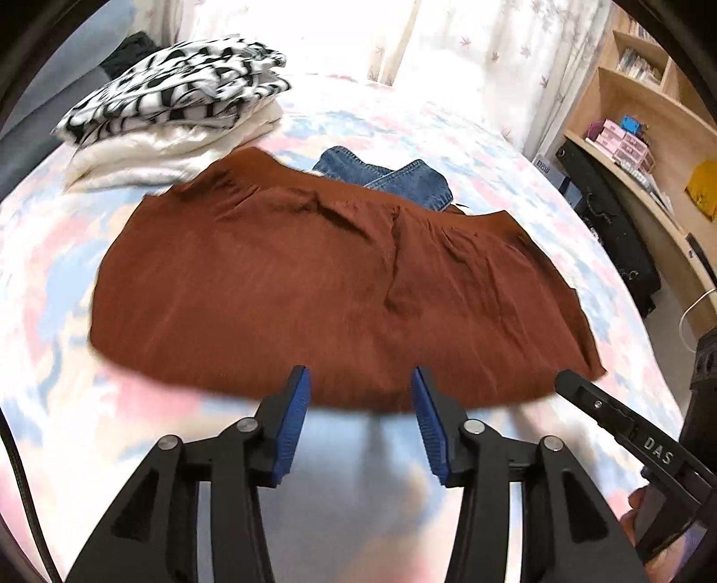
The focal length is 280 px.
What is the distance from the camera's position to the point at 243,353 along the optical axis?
0.143 m

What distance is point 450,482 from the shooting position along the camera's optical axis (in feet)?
0.203

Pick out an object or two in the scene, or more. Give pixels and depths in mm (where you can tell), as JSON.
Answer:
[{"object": "rust-brown garment", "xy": [332, 292], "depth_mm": 186}, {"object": "floral bed", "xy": [67, 404]}]

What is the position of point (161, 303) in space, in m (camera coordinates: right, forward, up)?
(-0.127, 0.146, 0.001)

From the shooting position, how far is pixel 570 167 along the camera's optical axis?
0.836 m

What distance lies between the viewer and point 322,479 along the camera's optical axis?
13.4 centimetres

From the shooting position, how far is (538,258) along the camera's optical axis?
1.016ft

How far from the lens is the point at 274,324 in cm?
16.0

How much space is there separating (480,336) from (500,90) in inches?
53.15

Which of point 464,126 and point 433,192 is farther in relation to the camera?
point 464,126

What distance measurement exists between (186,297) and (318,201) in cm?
13.6

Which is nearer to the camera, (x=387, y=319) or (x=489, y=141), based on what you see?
(x=387, y=319)

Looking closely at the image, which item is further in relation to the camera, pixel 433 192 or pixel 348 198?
pixel 433 192

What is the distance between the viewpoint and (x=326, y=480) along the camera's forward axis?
0.440 feet

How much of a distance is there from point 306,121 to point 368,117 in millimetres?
175

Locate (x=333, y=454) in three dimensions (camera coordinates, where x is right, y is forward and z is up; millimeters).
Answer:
(-14, 145, -88)

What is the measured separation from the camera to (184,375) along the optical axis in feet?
0.425

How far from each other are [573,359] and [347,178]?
33.2cm
